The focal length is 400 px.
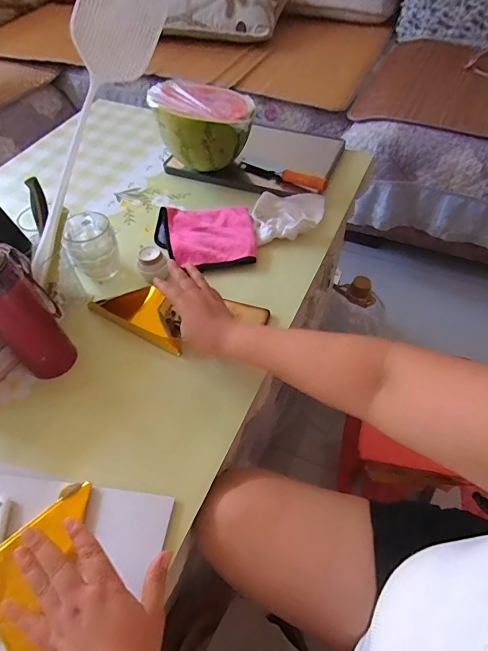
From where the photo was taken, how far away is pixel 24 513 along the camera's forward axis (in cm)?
45.4

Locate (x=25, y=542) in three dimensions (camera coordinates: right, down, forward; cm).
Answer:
(-20.7, 20.8, 37.7)

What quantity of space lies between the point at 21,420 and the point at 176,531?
263 millimetres

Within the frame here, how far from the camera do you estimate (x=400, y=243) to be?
4.348 feet

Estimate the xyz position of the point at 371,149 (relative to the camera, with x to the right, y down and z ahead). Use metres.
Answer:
(0.361, -0.490, 1.128)

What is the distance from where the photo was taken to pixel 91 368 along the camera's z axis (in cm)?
58.2

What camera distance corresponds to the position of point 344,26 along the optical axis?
159.7 cm

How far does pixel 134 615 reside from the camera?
0.337 m

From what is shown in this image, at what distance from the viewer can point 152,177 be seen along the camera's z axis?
2.923ft

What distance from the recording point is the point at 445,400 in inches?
12.40

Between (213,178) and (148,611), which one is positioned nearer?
(148,611)

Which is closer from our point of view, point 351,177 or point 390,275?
point 351,177

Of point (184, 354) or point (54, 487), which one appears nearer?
point (54, 487)

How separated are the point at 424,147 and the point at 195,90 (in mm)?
640

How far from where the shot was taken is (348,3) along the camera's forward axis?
150.4 centimetres

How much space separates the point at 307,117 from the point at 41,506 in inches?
47.54

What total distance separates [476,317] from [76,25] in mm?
1366

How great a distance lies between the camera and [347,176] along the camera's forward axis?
83.4 centimetres

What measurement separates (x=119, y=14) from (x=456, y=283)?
1236 mm

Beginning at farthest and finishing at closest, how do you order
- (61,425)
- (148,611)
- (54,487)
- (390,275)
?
(390,275) > (61,425) > (54,487) > (148,611)

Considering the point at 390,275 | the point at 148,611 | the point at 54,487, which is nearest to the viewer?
the point at 148,611

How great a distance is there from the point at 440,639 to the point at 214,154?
0.772m

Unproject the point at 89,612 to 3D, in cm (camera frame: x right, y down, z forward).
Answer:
(-13.1, 24.6, 33.0)
